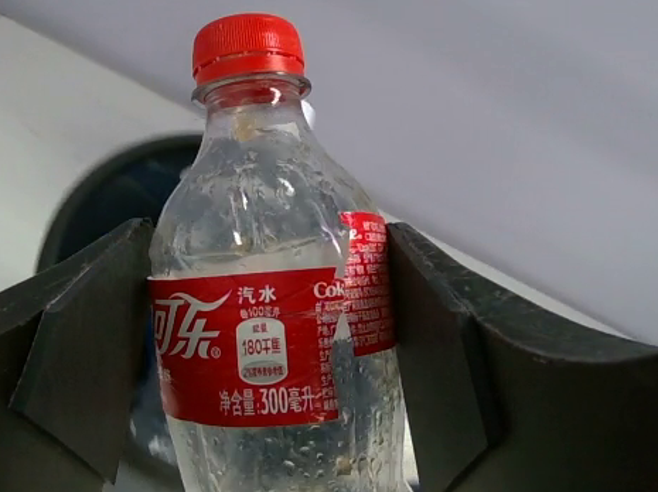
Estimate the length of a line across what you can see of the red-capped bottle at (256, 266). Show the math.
Physical span: about 5.6 cm
Opposite edges: (149, 278), (383, 252)
Apparent span = sqrt((383 - 149)^2 + (278 - 252)^2) = 235 px
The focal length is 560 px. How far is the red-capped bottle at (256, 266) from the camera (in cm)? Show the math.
Distance from the camera = focal length * physical span / apparent span = 560 * 5.6 / 235 = 13.3 cm
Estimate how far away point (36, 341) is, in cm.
8.0
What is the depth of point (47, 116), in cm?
58.9
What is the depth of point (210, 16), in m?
0.591
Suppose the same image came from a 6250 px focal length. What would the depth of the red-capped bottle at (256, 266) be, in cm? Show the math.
Distance from the camera = focal length * physical span / apparent span = 6250 * 5.6 / 235 = 148.9 cm
